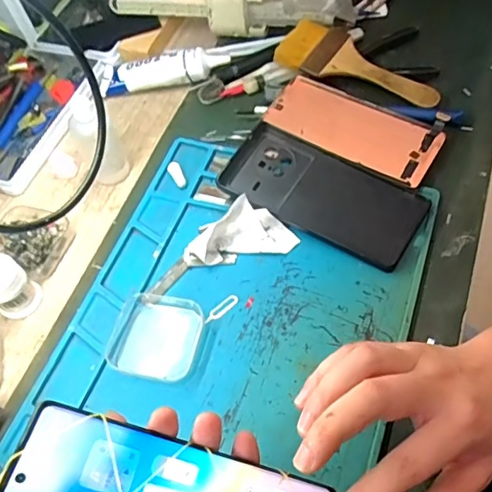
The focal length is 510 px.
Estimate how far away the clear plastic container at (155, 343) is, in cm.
38.0
